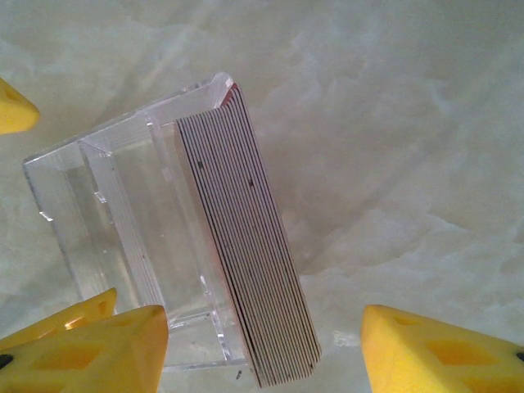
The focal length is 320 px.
In the camera on the hand, the red credit cards at (241, 246) is how much up or down from the gripper center line?
up by 1.9cm
Work out how far left or right the red credit cards at (241, 246) is from the claw.
left by 0.6cm
